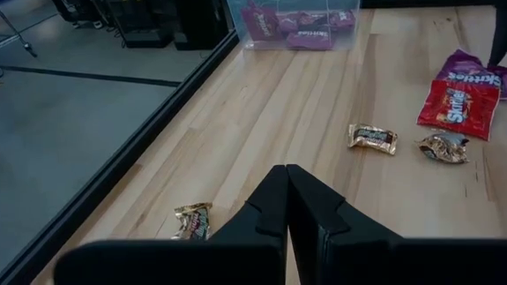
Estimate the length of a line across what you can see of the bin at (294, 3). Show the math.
Physical size: about 21.6 cm
Opposite edges: (229, 8), (358, 8)
Apparent size = 358 - 229 = 129 px
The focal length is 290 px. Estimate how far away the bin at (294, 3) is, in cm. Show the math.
Depth = focal length * physical size / apparent size = 290 * 21.6 / 129 = 48.6 cm
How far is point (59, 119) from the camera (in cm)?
216.1
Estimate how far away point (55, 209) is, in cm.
148.7
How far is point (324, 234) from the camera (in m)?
0.061
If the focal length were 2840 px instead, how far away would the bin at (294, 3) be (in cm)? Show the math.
Depth = focal length * physical size / apparent size = 2840 * 21.6 / 129 = 475.5 cm
